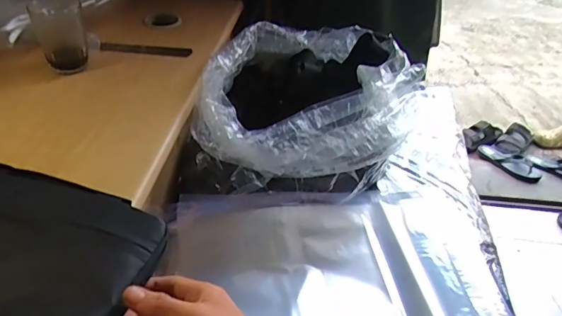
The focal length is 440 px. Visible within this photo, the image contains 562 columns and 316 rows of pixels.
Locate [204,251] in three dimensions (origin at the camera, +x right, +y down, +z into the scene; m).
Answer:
(-0.101, 0.124, 0.586)

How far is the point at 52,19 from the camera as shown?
0.61 metres

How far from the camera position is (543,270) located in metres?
1.38

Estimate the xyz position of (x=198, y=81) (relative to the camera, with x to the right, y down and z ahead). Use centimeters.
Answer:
(-11.9, -11.0, 63.5)

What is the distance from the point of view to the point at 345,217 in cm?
65.3

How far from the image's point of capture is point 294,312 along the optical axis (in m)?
0.54

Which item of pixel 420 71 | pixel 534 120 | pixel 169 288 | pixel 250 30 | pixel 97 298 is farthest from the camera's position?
pixel 534 120

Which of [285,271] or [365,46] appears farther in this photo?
[365,46]

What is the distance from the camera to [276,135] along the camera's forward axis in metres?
0.59

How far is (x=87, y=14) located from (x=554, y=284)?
4.748ft

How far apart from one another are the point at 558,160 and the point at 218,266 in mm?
1803

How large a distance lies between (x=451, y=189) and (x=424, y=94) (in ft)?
1.08

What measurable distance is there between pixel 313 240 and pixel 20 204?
14.19 inches

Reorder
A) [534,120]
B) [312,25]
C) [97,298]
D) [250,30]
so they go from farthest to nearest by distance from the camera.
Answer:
[534,120] > [312,25] > [250,30] > [97,298]

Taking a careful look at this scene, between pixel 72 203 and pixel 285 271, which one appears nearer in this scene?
pixel 72 203

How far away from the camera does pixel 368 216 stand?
2.140 feet

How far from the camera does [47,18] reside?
23.71 inches

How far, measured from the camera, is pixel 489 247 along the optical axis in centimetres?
66.8

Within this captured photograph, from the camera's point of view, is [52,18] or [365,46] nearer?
[52,18]

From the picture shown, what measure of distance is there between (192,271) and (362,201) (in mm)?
284

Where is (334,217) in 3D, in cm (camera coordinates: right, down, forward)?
(7.9, 8.7, 65.1)

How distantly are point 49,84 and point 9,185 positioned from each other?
243 millimetres

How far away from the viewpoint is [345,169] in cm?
64.9
